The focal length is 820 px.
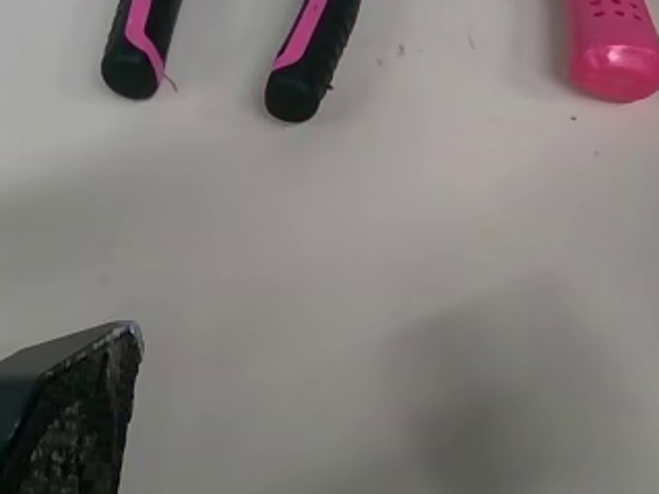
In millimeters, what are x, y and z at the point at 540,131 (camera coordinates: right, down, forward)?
(47, -26, 180)

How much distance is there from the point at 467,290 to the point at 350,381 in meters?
0.030

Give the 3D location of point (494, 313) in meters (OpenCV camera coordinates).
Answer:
(0.031, 0.012, 0.151)

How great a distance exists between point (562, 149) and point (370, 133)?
0.137 ft

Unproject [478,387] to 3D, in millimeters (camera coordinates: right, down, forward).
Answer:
(26, 24, 141)

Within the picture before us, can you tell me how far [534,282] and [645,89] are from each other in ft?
0.198

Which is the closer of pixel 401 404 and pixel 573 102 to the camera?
pixel 401 404

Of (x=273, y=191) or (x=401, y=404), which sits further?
(x=273, y=191)

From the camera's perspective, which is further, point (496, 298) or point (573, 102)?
point (573, 102)

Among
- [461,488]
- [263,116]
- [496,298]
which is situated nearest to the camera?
[461,488]

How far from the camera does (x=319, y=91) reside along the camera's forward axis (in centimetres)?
17.3

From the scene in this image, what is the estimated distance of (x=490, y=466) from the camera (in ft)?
0.437

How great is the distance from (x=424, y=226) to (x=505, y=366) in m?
0.034

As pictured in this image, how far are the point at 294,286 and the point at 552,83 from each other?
0.081 metres

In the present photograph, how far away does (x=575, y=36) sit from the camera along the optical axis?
0.619ft

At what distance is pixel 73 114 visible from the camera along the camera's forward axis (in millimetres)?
176

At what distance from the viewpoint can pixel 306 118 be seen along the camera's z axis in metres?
0.176

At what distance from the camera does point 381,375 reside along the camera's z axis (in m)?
0.142

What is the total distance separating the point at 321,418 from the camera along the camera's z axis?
0.137 metres

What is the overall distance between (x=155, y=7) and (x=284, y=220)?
59 mm

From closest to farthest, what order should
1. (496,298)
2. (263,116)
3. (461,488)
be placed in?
(461,488) → (496,298) → (263,116)

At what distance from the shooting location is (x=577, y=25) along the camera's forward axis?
0.190 meters

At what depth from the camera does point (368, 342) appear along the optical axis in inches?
5.75
